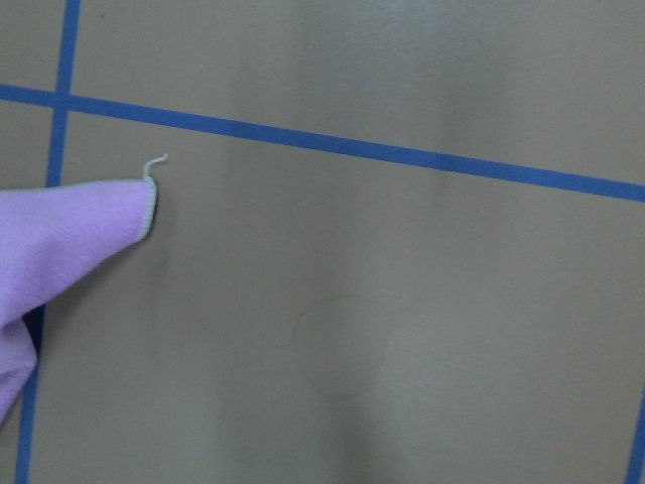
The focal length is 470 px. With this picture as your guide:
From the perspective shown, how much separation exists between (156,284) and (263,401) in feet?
0.34

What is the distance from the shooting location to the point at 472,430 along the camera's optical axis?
29.9cm

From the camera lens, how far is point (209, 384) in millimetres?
309

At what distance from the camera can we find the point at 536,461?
11.71 inches

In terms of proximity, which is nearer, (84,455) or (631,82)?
(631,82)

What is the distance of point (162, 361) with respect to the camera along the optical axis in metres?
0.31

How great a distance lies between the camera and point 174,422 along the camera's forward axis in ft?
1.03

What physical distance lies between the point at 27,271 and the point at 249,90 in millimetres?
168

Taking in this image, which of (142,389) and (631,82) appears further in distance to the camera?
(142,389)

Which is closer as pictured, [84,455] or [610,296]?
[610,296]

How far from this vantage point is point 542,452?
0.974 feet

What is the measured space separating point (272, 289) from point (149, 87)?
15.1 centimetres

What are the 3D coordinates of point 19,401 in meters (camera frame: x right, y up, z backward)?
(-0.209, -0.111, -0.318)

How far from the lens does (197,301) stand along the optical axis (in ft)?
1.00

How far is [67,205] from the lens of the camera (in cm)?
28.0

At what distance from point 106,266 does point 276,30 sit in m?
0.19

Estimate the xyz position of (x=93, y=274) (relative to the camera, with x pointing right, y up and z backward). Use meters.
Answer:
(-0.153, -0.023, -0.309)

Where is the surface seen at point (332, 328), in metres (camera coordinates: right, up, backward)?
(0.005, -0.057, -0.300)

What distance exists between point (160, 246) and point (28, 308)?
0.270 feet

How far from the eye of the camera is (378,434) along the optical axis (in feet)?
1.00

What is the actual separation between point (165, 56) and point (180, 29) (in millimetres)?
19
